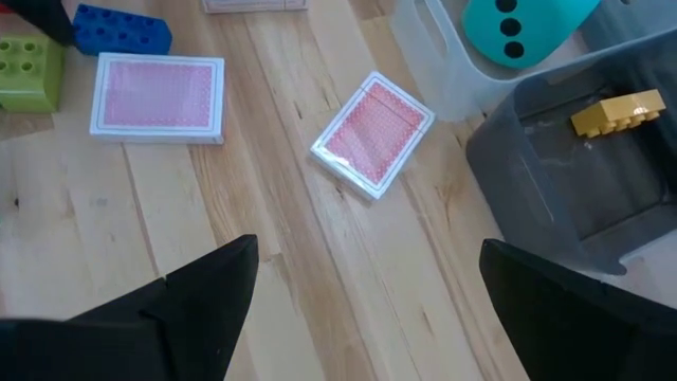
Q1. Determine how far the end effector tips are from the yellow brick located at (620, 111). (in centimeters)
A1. Around 30.7 centimeters, I'd say.

